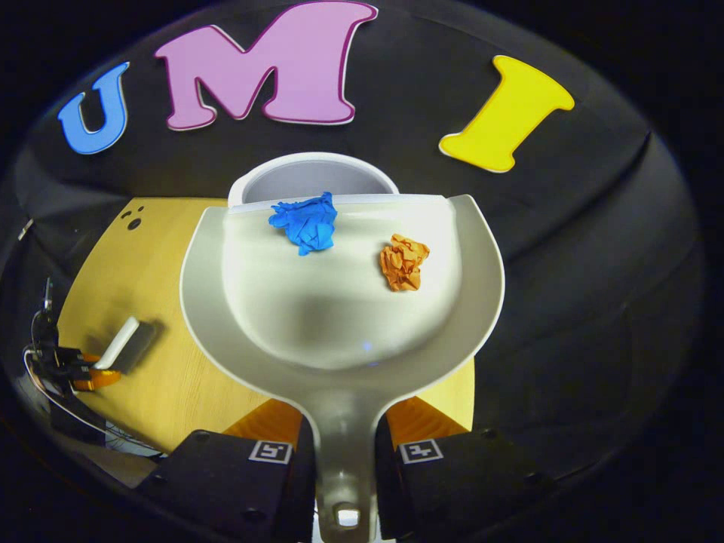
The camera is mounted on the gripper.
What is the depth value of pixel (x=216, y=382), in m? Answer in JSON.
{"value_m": 0.333}

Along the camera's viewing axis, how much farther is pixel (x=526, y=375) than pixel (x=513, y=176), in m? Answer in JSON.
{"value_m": 0.158}

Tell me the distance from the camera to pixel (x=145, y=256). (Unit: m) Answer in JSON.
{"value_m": 0.433}

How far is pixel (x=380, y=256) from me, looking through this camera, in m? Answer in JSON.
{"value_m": 0.169}

